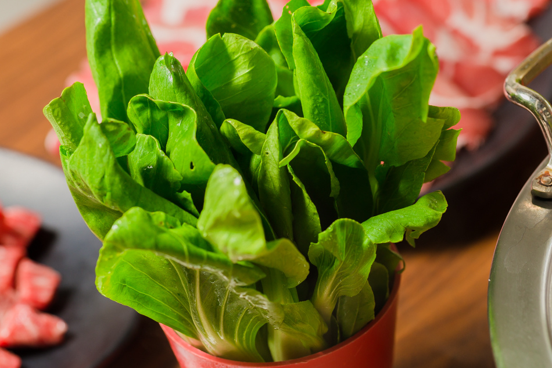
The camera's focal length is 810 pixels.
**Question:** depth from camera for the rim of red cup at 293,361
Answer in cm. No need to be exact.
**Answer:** 27 centimetres

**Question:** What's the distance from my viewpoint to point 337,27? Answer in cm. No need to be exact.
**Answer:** 27 centimetres

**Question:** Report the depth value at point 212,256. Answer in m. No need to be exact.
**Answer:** 0.22 metres

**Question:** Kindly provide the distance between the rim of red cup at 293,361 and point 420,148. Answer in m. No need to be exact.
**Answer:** 0.08 metres

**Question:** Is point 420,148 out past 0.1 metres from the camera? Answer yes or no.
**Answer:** yes

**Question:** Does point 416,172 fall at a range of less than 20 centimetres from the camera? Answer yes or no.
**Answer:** no

